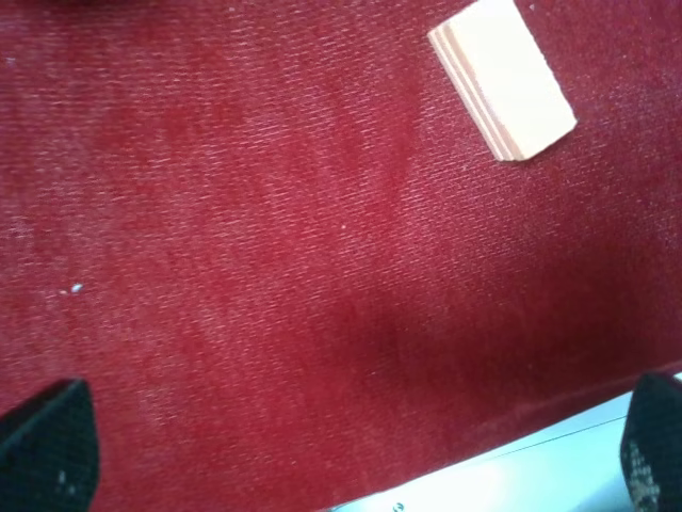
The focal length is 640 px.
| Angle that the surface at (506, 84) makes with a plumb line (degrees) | 82 |
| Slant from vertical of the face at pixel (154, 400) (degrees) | 90 |
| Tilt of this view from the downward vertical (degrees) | 12 |
